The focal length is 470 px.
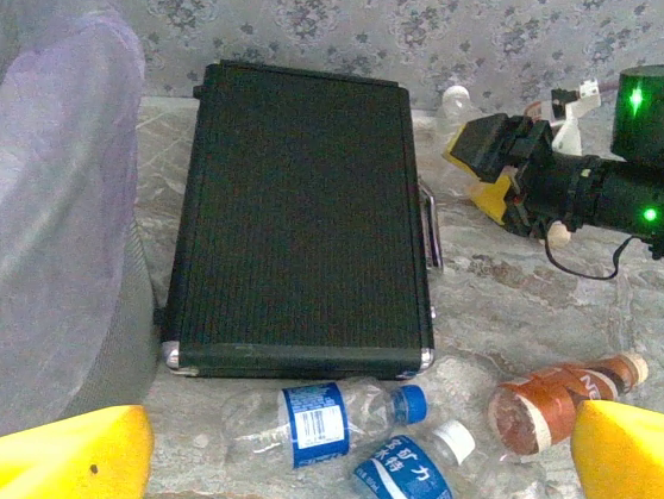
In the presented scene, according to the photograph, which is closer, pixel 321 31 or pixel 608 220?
pixel 608 220

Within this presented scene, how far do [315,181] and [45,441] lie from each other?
34.8cm

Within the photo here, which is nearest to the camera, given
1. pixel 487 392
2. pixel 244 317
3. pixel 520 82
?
pixel 244 317

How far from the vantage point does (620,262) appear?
50.5 cm

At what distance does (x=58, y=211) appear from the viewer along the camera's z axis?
13.2 cm

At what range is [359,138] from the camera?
0.44 meters

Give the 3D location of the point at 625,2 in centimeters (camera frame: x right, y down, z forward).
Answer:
(30.4, -25.6, 46.9)

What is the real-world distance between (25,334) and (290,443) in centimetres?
22.8

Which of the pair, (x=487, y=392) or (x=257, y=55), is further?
(x=257, y=55)

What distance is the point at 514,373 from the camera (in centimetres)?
42.8

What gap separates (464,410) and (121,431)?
0.37m

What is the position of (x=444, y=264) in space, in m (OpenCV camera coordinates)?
(0.114, 0.016, 0.469)

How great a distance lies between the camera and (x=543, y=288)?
0.47m

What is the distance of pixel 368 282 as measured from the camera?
0.38m

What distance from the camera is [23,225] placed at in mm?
121

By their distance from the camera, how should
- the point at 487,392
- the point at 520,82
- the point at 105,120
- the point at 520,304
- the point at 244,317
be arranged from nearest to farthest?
1. the point at 105,120
2. the point at 244,317
3. the point at 487,392
4. the point at 520,304
5. the point at 520,82

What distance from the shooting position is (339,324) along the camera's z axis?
14.01 inches

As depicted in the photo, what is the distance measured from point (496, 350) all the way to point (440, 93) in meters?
0.31

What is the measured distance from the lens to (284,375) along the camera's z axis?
364 millimetres

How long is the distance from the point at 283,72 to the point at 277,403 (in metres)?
0.31

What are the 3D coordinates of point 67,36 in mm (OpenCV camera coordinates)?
(-83, -67, 150)

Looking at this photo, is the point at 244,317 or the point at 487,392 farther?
the point at 487,392

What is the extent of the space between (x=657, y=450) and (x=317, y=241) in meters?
0.33
